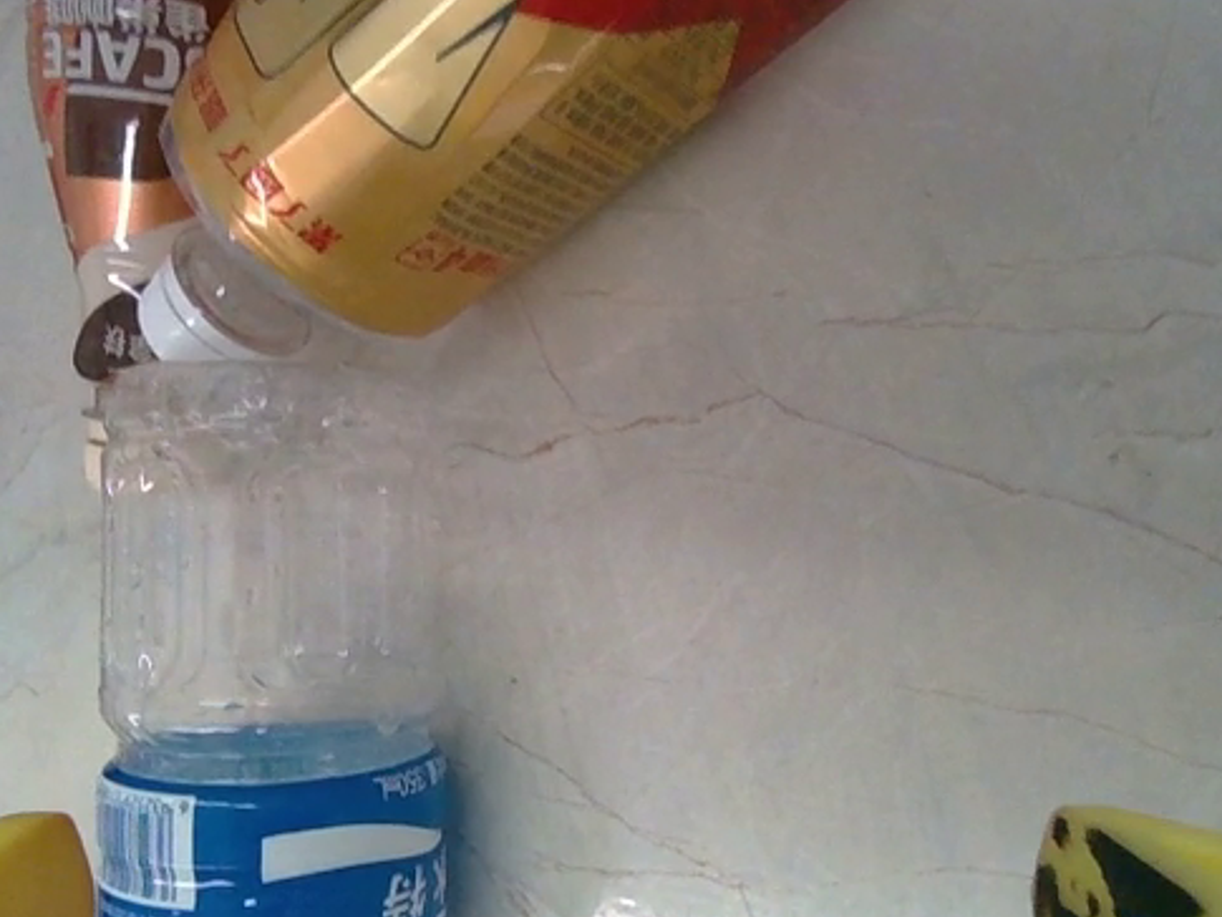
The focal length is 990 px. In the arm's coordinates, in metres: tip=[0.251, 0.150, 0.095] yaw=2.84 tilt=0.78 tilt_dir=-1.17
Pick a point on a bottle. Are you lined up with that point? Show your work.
Bottle: at (273, 777)
Spot straight below the gripper: (836, 744)
Gap right in the image ≈ -0.079 m
Gap up in the image ≈ -0.004 m
Image right, in the arm's axes = (cos(yaw), sin(yaw)) = (cos(2.84), sin(2.84)) = (-0.955, 0.297)
Image up, in the arm's axes = (-sin(yaw), cos(yaw)) = (-0.297, -0.955)
Move = gap right × image right + gap up × image up = -0.079 × (-0.955, 0.297) + (-0.004) × (-0.297, -0.955) = (0.077, -0.020) m
Goal = tip + move = (0.251, 0.150) + (0.077, -0.020) = (0.328, 0.130) m
Length of the move = √(0.077² + (-0.020)²) = 0.080 m
Lined up (within 0.02 m)? 0.080 ≥ 0.02, so no
